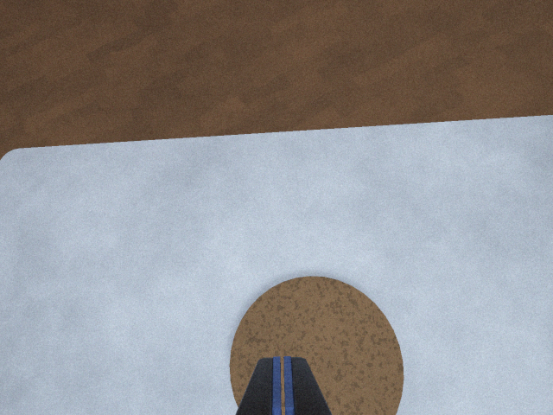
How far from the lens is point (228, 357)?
0.21 metres

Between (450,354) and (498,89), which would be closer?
(450,354)

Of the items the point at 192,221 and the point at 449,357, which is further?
the point at 192,221

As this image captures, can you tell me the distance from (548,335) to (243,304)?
0.592ft

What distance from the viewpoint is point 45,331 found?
0.719 feet

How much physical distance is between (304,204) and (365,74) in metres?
0.12

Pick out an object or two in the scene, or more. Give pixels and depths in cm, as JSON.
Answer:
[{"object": "coaster", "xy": [328, 341], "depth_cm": 20.1}]

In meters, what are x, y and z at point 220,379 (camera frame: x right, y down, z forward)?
(-0.033, 0.102, 0.203)

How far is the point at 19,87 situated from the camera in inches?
11.22

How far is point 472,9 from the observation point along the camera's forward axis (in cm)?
27.6

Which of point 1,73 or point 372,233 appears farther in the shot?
point 1,73

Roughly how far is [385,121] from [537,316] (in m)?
0.15

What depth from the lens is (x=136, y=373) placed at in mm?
207

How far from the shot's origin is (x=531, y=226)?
21.7 centimetres

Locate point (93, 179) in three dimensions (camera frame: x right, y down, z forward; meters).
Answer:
(-0.135, -0.021, 0.252)

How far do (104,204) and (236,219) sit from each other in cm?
9.8

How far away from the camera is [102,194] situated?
247 mm

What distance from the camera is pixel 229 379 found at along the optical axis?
202mm
